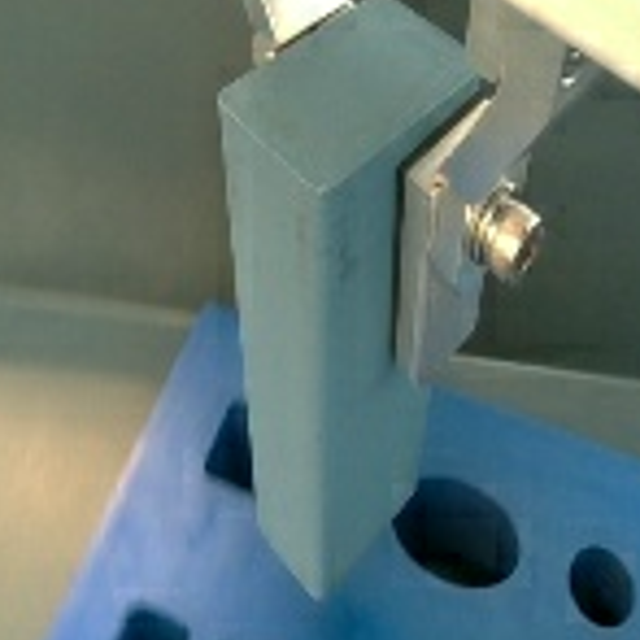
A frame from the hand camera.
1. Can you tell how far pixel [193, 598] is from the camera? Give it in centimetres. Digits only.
22
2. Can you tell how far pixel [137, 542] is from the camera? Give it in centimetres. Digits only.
24
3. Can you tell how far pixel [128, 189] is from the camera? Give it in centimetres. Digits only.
33
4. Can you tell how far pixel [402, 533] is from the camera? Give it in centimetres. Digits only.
26
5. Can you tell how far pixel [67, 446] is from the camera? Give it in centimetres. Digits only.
32
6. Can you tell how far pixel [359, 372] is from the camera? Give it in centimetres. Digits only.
14
